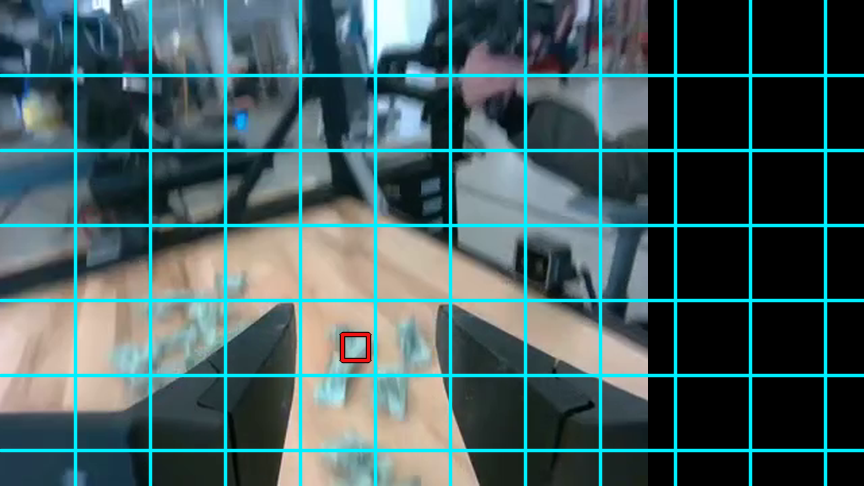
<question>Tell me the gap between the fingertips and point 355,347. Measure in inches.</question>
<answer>11.0</answer>
